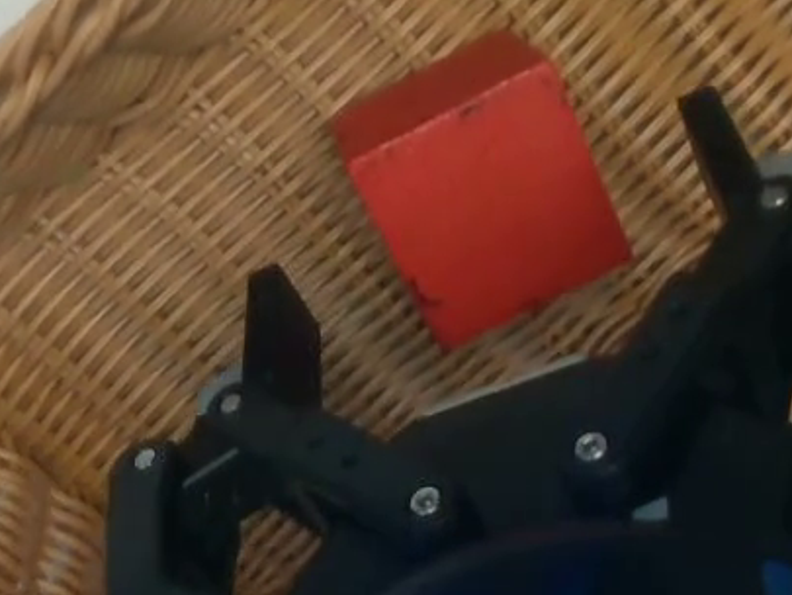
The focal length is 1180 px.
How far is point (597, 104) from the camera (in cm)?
30.5
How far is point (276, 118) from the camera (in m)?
0.301
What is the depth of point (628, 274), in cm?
32.7
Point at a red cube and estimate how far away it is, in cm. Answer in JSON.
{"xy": [470, 165], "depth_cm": 25.8}
